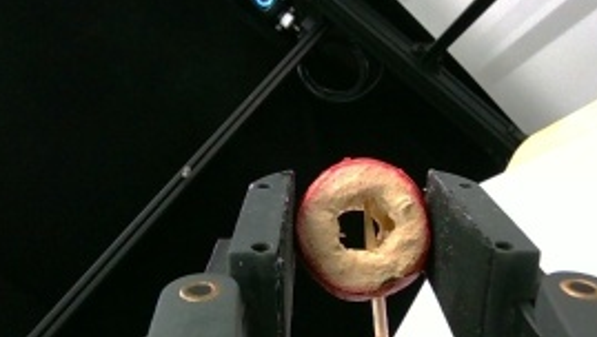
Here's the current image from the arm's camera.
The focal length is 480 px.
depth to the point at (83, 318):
1.126 meters
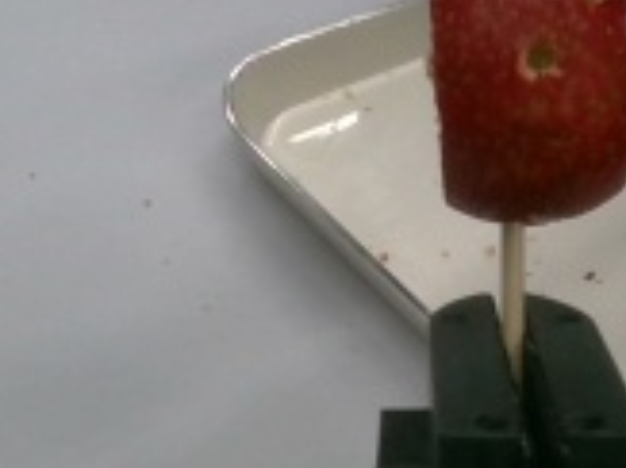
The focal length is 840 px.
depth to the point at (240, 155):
0.240 meters
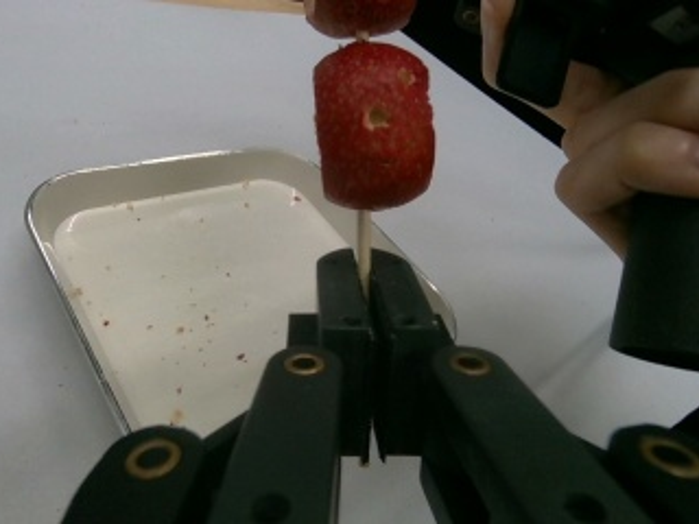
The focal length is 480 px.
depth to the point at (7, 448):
0.134 meters
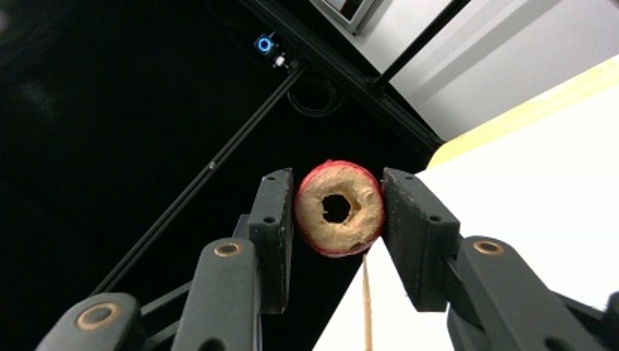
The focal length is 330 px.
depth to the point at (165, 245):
1.142 meters
